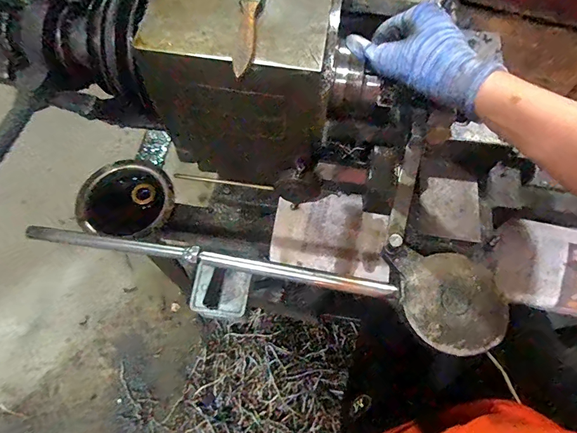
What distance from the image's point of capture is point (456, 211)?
0.424 m

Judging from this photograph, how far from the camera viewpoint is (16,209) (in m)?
1.336

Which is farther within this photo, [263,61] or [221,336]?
[221,336]

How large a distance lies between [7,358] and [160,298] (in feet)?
1.656

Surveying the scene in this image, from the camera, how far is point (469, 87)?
31.1 centimetres

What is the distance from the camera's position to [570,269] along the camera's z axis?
0.540 m

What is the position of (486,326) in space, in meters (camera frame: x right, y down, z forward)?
(0.187, 0.104, 0.357)

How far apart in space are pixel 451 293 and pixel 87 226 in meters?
0.472

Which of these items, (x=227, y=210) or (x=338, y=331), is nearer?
(x=227, y=210)

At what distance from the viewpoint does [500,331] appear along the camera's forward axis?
1.159 ft

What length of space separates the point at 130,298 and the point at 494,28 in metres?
1.228

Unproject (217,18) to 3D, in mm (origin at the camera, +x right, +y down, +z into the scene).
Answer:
(-66, -184, 349)

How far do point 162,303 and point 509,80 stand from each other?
119.1 centimetres

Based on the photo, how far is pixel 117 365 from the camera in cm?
118.9

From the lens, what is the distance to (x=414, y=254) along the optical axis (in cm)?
40.1

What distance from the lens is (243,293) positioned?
0.607 m

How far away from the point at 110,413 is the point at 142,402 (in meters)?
0.103

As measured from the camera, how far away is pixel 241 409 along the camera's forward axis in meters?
1.074

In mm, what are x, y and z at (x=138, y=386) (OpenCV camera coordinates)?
(-460, 521, 1154)

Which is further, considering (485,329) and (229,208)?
(229,208)

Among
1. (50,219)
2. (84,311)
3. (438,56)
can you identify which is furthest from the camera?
(50,219)

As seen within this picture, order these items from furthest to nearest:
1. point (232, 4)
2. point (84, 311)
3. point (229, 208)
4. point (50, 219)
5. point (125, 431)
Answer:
point (50, 219) → point (84, 311) → point (125, 431) → point (229, 208) → point (232, 4)

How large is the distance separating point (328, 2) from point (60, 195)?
54.92 inches
